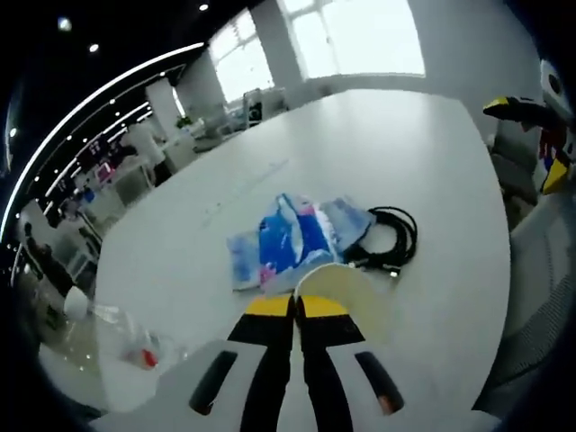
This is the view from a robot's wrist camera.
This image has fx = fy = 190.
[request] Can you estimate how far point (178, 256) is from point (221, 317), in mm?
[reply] 139 mm
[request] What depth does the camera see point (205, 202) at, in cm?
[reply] 39.4 cm
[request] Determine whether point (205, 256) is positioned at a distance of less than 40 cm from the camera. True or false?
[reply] true
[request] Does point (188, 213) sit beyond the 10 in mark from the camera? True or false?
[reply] true
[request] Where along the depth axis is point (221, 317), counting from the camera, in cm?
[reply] 18.4 cm
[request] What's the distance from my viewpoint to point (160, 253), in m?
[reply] 0.263 m
